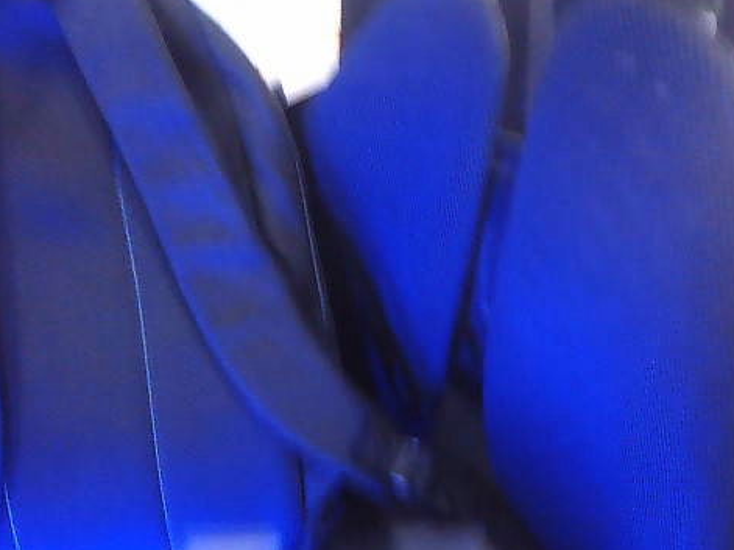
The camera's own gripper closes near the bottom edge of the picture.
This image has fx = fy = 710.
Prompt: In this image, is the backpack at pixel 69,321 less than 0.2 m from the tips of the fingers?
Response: No.

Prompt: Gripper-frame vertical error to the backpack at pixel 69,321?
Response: Down 0.201 m.

